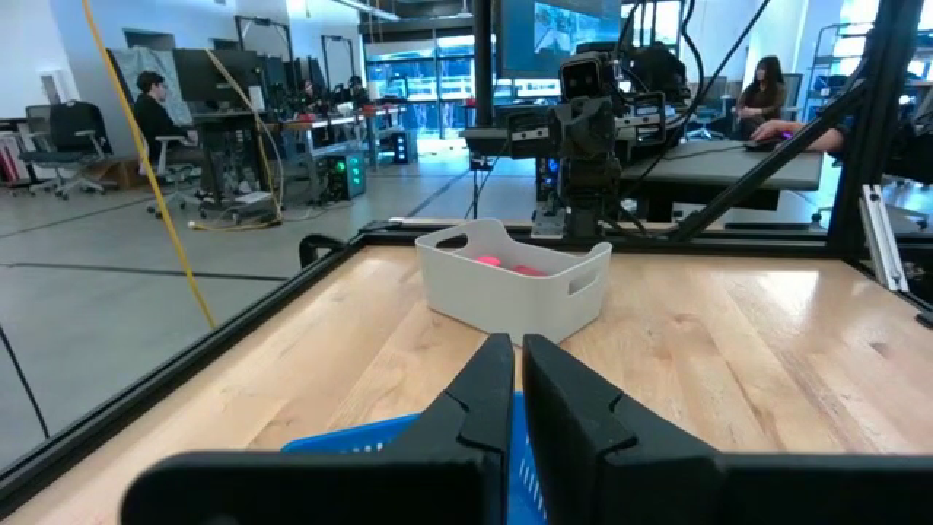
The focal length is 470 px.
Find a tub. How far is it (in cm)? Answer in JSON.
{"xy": [513, 277], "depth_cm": 44.5}
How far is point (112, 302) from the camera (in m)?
2.80
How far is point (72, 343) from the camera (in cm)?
232.4
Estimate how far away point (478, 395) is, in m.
0.07
